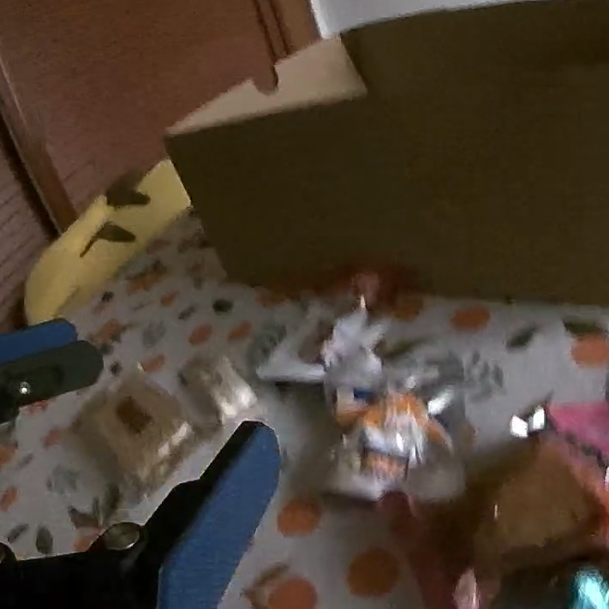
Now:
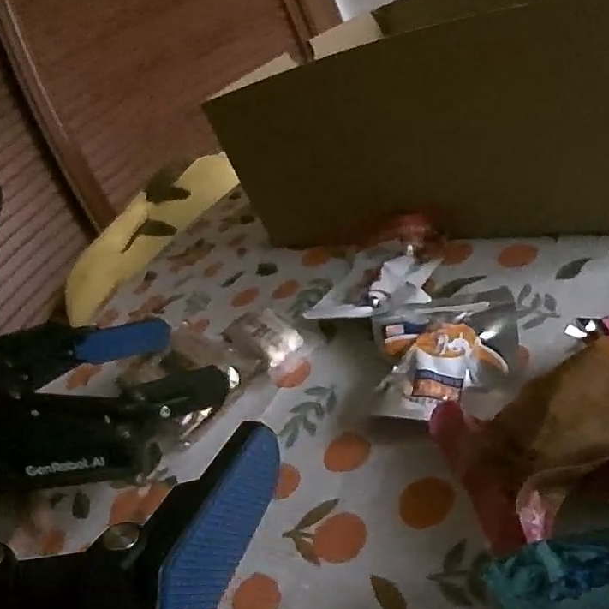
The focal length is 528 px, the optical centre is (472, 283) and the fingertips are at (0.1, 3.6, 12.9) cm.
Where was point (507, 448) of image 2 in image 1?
[448, 535]
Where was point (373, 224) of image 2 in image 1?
[328, 269]
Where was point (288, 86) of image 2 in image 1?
[248, 127]
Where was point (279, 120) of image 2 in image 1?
[239, 158]
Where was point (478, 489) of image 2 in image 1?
[421, 567]
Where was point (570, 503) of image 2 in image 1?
[504, 593]
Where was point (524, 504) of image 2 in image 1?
[462, 592]
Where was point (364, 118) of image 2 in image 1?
[322, 169]
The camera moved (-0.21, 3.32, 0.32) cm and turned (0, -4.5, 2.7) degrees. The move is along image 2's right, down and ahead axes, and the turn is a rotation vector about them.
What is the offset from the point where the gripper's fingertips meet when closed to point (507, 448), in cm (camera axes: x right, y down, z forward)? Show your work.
Match in image 1: (448, 535)
Lens distortion: too large to triangulate
Depth by eye ≈ 15.7 cm
Right of the camera ≈ 1.1 cm
Down from the camera ≈ 5.1 cm
Offset = (right, down, depth) - fingertips = (1.1, 5.1, 15.7) - (0.1, 3.6, 12.9) = (1.0, 1.5, 2.8) cm
Between the fingers? no
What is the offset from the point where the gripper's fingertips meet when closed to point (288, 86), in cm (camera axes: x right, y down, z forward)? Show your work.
Match in image 1: (248, 127)
Lens distortion: too large to triangulate
Depth by eye ≈ 26.8 cm
Right of the camera ≈ -10.3 cm
Down from the camera ≈ -11.0 cm
Offset = (right, down, depth) - fingertips = (-10.3, -11.0, 26.8) - (0.1, 3.6, 12.9) = (-10.4, -14.6, 13.9) cm
Between the fingers? no
